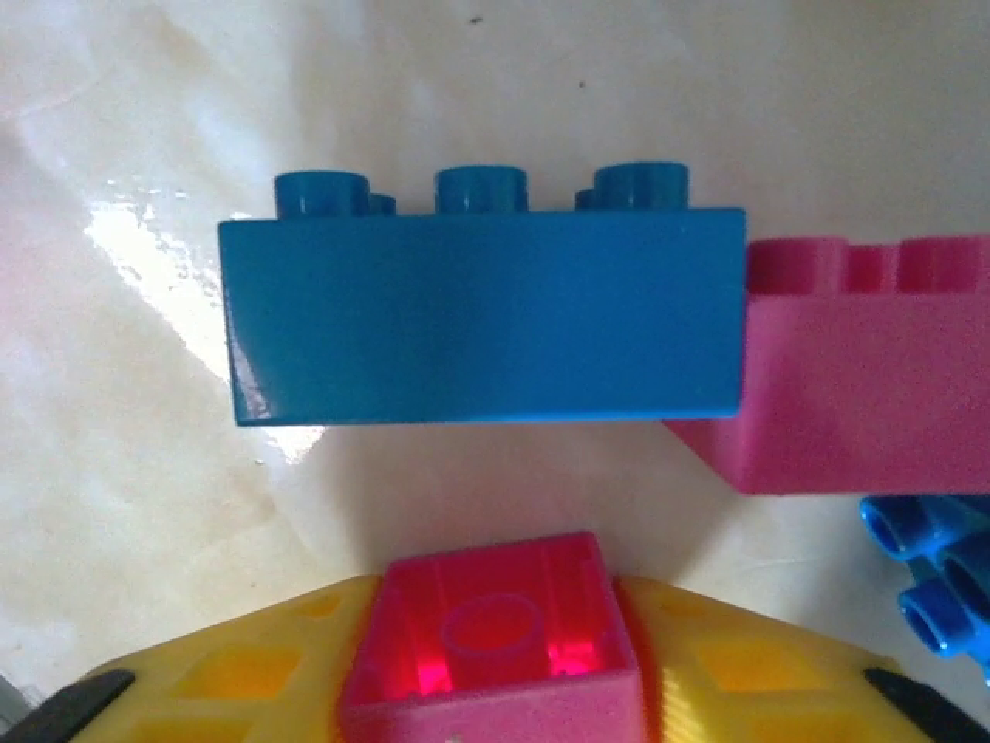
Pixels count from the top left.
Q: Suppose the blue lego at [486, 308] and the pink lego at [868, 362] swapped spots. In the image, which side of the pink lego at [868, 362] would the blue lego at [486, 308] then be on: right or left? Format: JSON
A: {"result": "right"}
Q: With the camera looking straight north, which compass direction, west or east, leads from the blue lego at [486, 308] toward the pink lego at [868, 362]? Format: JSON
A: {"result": "east"}
